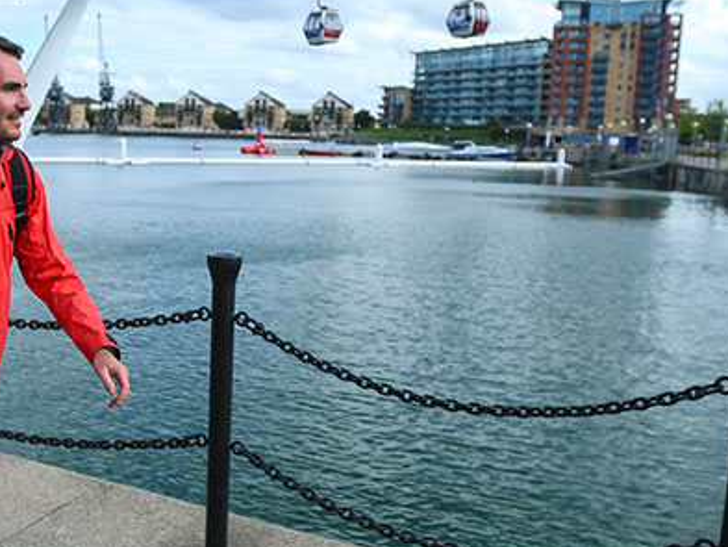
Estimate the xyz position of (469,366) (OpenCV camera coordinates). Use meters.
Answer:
(1.25, 1.15, 10.92)

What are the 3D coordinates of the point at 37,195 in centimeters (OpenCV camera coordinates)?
(-102, -24, 248)

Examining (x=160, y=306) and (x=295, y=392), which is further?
(x=160, y=306)

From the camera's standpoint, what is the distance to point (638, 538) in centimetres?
672

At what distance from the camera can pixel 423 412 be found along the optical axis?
8968 millimetres

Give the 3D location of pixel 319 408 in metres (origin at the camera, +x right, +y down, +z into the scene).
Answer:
(-0.50, 1.38, 8.66)

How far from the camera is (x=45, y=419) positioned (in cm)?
777

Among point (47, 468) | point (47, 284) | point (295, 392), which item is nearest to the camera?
point (47, 284)

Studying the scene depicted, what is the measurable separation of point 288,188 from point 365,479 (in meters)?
39.6

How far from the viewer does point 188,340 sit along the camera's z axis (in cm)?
1078

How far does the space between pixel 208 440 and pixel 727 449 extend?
22.1 feet

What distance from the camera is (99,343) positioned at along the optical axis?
102 inches

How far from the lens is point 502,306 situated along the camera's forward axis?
15.0 metres

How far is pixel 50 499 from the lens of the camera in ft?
12.3

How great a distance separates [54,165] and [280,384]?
55601mm

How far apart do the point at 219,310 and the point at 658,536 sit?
487 cm

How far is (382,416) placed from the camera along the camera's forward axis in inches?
340

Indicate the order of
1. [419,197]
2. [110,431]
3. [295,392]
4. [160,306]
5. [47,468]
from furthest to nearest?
1. [419,197]
2. [160,306]
3. [295,392]
4. [110,431]
5. [47,468]

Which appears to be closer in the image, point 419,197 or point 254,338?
point 254,338

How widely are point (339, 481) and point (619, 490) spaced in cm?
236

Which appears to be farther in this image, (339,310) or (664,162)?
(664,162)

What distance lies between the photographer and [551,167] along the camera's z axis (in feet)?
264

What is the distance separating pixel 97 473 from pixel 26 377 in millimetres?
2669
